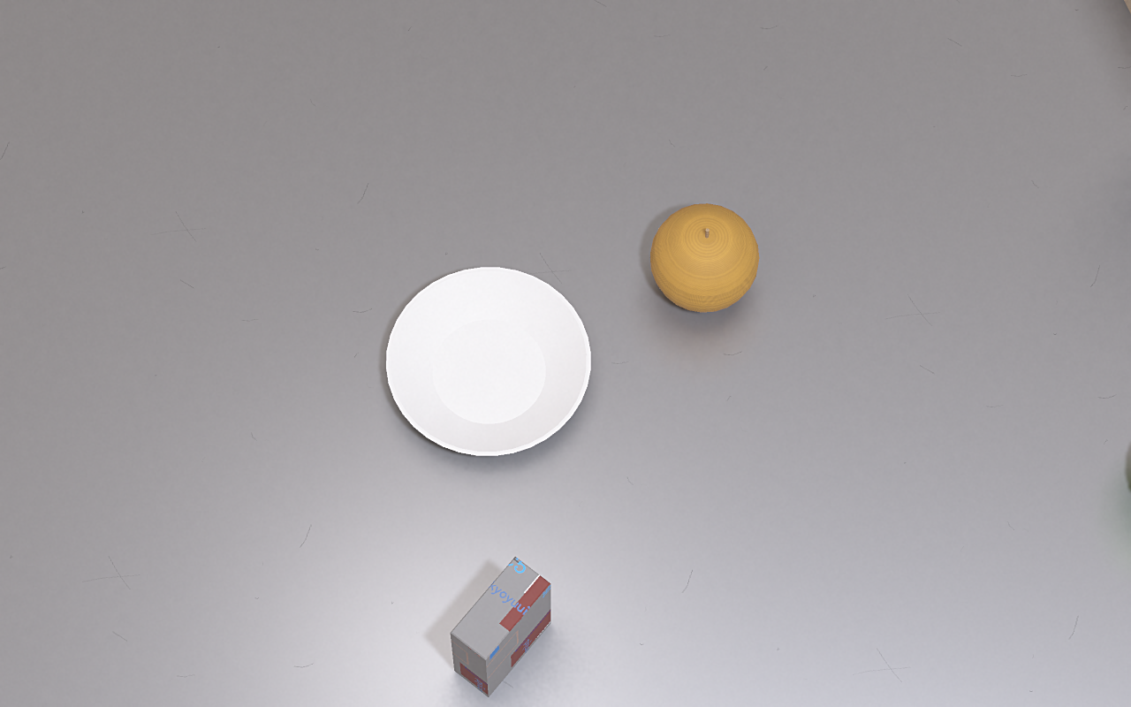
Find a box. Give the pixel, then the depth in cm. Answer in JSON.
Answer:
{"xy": [501, 627], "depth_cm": 193.7}

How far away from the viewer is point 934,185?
7.072ft

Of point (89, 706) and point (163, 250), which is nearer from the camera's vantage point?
point (89, 706)

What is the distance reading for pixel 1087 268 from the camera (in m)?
2.130

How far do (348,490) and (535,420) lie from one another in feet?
0.448

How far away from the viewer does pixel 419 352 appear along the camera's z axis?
2093 mm

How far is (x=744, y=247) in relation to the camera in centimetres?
206.9

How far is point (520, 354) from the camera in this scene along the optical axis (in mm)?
2099

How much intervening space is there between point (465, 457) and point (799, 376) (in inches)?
9.42

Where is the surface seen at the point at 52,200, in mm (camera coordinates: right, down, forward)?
(-366, -109, 2149)

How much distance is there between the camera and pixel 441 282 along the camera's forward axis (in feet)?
6.886

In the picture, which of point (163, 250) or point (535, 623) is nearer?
point (535, 623)

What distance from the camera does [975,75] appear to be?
2.190 m

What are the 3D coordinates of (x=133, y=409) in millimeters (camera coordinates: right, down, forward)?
(-299, 39, 2087)

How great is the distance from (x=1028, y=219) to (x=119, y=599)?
2.267ft

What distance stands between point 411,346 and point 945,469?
0.378 m

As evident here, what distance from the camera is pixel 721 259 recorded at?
2.059 meters
